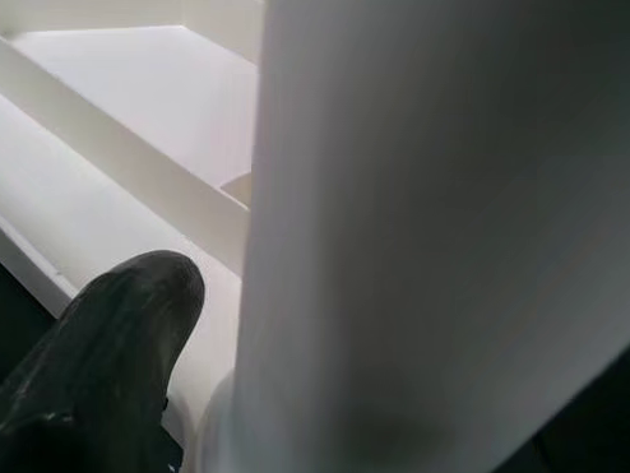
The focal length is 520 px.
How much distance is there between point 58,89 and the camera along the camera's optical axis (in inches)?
6.23

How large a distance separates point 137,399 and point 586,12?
0.204 ft

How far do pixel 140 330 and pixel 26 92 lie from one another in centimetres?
14.1

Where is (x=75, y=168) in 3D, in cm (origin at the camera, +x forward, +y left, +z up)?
(18.3, 8.7, 2.5)

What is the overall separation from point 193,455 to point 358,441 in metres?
0.036

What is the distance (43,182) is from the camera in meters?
0.179

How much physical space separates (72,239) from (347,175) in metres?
0.101

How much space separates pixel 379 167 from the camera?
0.201 ft

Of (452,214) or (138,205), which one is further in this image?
(138,205)

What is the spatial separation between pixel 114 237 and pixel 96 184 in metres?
0.048

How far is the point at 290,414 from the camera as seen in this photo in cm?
6.7

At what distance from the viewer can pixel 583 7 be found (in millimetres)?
44

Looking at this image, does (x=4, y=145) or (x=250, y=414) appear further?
(x=4, y=145)

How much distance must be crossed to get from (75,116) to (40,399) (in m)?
0.123

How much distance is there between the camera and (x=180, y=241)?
148 mm

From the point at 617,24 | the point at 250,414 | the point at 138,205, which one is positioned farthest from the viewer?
the point at 138,205

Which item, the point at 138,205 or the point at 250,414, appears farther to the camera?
the point at 138,205

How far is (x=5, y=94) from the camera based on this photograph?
0.578 feet

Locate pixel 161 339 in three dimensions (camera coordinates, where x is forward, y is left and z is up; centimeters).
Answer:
(7.1, 2.1, -1.4)

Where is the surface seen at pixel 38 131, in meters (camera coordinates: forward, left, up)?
(0.169, 0.094, 0.035)

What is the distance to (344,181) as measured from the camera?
67mm

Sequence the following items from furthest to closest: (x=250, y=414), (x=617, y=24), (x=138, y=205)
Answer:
1. (x=138, y=205)
2. (x=250, y=414)
3. (x=617, y=24)

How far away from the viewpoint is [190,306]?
7.8 cm
